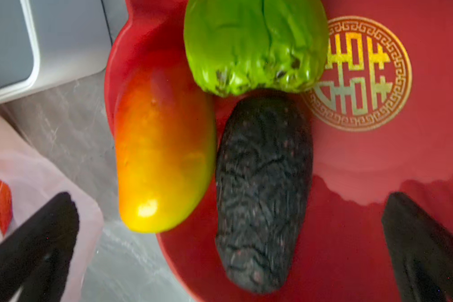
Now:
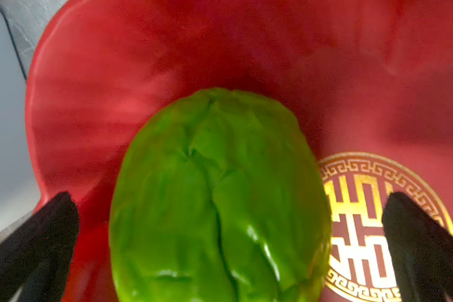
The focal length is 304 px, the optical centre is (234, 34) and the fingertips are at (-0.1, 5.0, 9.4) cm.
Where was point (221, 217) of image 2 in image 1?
out of view
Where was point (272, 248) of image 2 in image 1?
[293, 19]
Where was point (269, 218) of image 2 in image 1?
[293, 3]
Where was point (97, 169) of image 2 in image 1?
[165, 12]
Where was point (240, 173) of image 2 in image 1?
out of view
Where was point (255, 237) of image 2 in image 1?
[284, 11]
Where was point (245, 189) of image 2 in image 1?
out of view
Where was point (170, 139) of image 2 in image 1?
out of view
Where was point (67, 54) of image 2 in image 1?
out of view
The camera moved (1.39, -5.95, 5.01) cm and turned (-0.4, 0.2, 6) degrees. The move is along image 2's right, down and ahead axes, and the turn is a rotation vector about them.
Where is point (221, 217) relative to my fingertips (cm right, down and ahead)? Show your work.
Same point in image 1: out of view, so can't triangulate
Depth by eye ≈ 7.6 cm
Right of the camera ≈ -0.3 cm
Down from the camera ≈ 4.3 cm
Offset = (right, down, depth) − fingertips = (-0.3, 4.3, 7.6) − (-0.1, 5.0, 9.4) = (-0.2, -0.7, -1.8) cm
Is that point where the fingertips would close? maybe
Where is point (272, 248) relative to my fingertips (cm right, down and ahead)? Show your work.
Same point in image 1: (293, 19)
Lens distortion: small
Without the rotation = (293, 19) rotated by (0.4, -0.2, -6) degrees = (290, 11)
Shift in y = 11 − 248 = -237 px
Pixels from centre = 11 − 34 = -23 px
Depth = (focal length × move down − pixels from centre × move ahead) / shift = (304 × (-5.95) − (-23) × 5.01) / (-237) = (-1808.8 − (-115.23)) / (-237) = -1693.57 / (-237) = 7.1 cm
Right of the camera ≈ 0.9 cm
Down from the camera ≈ 4.7 cm
Offset = (right, down, depth) − fingertips = (0.9, 4.7, 7.1) − (-0.1, 5.0, 9.4) = (1.0, -0.3, -2.3) cm
Is that point where the fingertips would close? maybe
